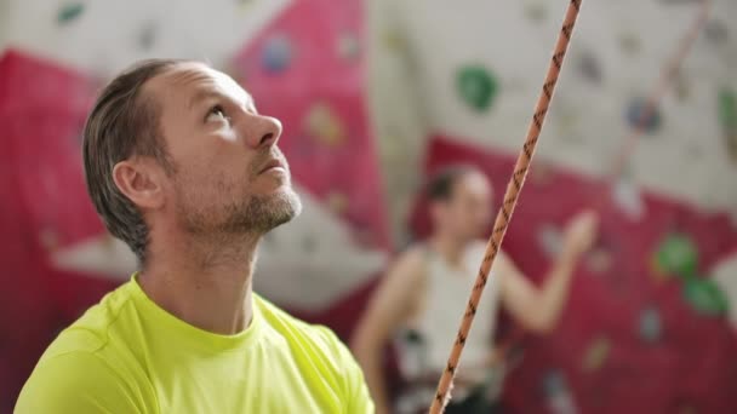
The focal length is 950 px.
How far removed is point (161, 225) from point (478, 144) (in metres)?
1.42

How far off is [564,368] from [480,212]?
0.45m

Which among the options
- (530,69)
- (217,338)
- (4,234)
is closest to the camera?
(217,338)

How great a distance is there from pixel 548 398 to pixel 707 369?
0.41 meters

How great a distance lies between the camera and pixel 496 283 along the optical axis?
2.21 m

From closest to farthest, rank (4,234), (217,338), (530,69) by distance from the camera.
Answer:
1. (217,338)
2. (4,234)
3. (530,69)

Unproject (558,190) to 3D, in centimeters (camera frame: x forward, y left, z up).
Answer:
(230, -46, 4)

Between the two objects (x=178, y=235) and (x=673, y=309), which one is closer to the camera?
(x=178, y=235)

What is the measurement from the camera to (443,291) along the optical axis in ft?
7.00

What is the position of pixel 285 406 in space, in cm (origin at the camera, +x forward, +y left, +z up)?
(92, 8, -19)

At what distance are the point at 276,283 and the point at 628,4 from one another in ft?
3.52

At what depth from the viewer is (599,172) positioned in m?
2.32

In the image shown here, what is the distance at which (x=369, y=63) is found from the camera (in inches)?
85.0

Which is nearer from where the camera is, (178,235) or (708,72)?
(178,235)

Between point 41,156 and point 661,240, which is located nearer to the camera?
point 41,156

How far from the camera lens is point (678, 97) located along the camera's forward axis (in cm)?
234

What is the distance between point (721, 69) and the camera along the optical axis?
234 centimetres

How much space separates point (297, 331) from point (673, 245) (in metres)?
1.57

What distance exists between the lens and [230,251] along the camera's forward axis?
3.12ft

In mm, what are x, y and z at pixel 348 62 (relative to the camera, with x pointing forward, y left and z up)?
(2135, 45, 326)

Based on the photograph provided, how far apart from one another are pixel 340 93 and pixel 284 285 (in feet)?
1.45

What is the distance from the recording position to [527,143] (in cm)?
79

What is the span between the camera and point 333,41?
2131mm
